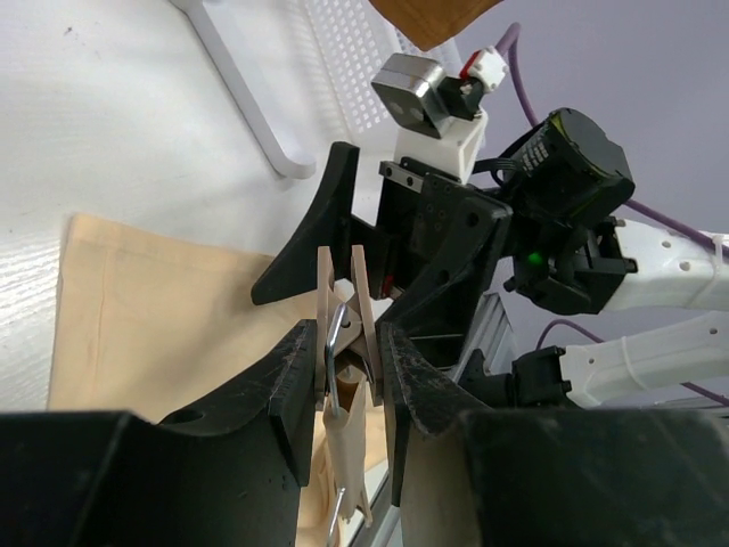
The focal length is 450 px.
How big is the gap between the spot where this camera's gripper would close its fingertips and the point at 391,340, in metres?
0.031

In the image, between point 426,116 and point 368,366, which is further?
point 426,116

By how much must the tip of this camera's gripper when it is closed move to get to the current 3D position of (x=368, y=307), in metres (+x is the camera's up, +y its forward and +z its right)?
(0.008, -0.006, 0.006)

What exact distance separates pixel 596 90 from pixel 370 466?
0.646 m

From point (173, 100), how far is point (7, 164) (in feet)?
0.433

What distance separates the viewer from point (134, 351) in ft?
0.832

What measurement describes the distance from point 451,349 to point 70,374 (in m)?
0.203

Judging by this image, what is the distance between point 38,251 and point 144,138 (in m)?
0.108

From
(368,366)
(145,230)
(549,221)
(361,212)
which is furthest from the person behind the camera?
(361,212)

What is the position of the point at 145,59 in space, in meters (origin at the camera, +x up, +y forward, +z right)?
(0.157, 0.314, -0.158)

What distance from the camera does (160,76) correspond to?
0.321m

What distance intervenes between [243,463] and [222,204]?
1.012ft

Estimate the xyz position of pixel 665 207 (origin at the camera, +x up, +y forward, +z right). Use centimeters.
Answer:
(11.4, 70.0, 47.3)

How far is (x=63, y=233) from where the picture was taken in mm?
238

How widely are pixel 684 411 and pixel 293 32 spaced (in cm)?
55.2

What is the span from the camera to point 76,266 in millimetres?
239

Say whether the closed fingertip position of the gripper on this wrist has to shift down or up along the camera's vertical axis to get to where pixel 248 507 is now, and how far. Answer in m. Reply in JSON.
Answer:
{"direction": "down", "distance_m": 0.017}

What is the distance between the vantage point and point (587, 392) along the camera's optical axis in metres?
0.502

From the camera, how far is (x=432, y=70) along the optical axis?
23.7cm

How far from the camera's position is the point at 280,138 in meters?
0.392

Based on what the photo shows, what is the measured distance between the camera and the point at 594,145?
0.274m

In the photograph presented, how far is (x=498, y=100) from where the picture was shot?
748 mm

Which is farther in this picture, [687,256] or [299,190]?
[299,190]

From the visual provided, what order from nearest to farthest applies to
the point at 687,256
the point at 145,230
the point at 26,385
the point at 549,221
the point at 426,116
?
the point at 26,385 → the point at 426,116 → the point at 145,230 → the point at 549,221 → the point at 687,256

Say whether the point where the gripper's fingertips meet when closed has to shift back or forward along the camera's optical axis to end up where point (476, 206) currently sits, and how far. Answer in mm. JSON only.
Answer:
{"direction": "forward", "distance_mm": 78}

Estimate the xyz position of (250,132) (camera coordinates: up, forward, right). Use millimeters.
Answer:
(128, 388, -103)

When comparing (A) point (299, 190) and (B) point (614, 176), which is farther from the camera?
(A) point (299, 190)
